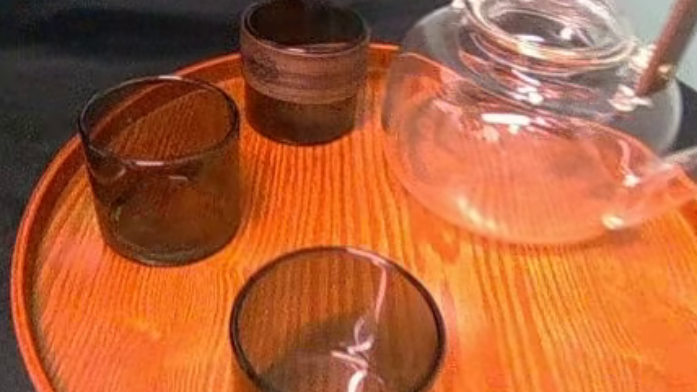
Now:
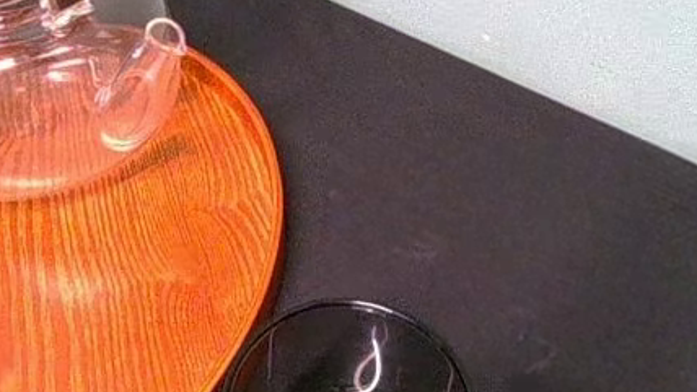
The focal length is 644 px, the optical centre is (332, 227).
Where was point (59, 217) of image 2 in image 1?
[528, 265]
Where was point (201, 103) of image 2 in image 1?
hidden
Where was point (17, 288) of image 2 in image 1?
[499, 320]
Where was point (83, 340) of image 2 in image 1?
[567, 391]
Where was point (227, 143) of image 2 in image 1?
[680, 248]
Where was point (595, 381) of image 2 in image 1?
out of view
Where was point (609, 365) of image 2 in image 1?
out of view
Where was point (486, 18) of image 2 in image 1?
out of view
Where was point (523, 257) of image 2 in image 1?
out of view
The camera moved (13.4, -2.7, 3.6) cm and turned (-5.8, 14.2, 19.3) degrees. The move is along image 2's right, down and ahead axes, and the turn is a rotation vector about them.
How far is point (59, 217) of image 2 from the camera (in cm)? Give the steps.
Same point in image 1: (528, 265)
Lens distortion: small
Corrected for the turn = (528, 265) rotated by (5.8, -14.2, -19.3) degrees = (357, 162)
Disparity in x = 357 - 59 = 298 px
Pixels from centre = 357 - 332 = 25 px
Depth = (focal length * move right - pixels from centre * move ahead) / disparity = (644 * 13.4 - 25 * 3.6) / 298 = (8629.6 - 90) / 298 = 8539.6 / 298 = 28.7 cm
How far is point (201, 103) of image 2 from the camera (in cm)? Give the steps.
Same point in image 1: hidden, so can't triangulate
Depth by eye ≈ 33.8 cm
